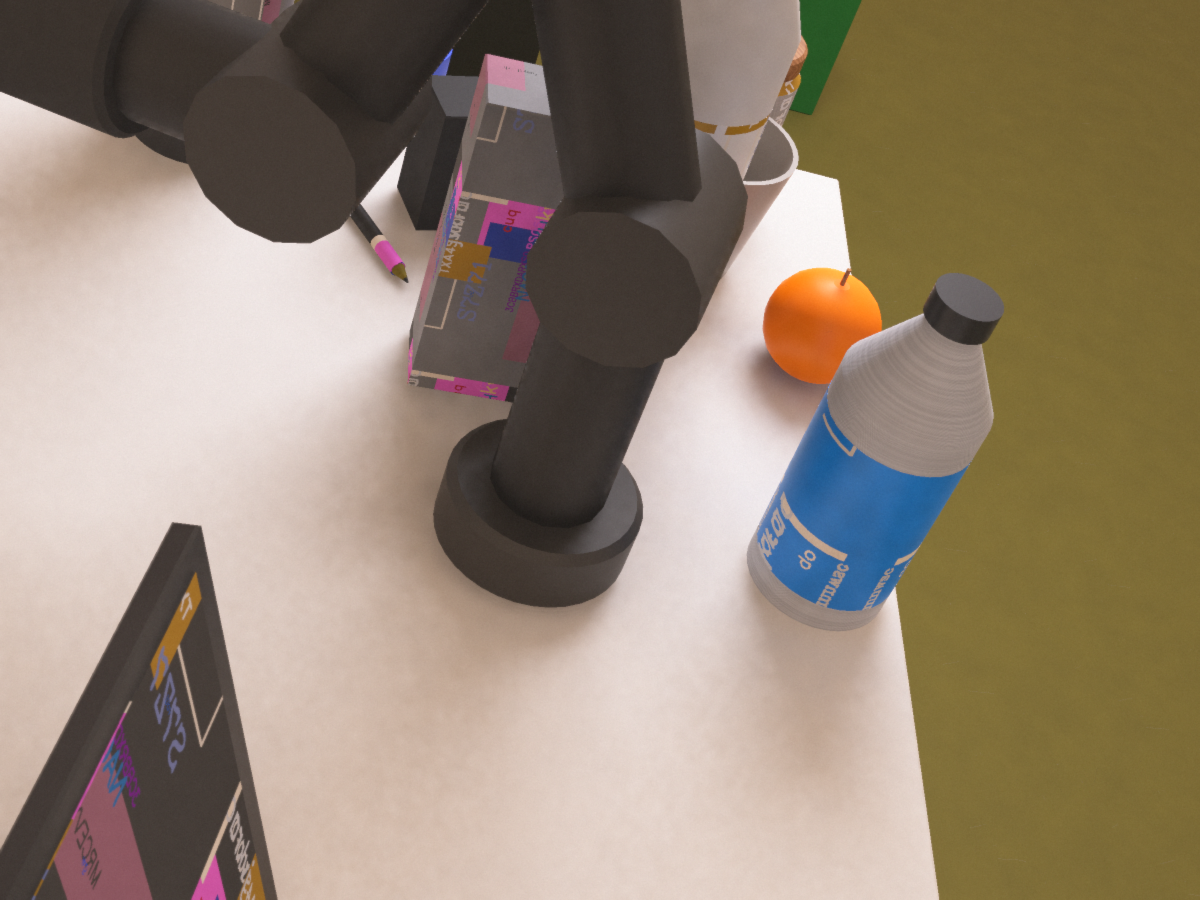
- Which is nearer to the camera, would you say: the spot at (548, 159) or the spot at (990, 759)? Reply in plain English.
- The spot at (548, 159), I think.
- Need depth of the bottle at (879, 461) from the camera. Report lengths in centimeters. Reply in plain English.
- 72.0 cm from the camera.
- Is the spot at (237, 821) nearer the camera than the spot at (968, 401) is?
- Yes
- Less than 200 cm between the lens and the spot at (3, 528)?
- Yes
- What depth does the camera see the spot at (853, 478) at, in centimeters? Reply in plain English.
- It's about 73.2 cm away.
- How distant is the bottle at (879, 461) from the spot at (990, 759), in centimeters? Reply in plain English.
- About 134.6 cm.
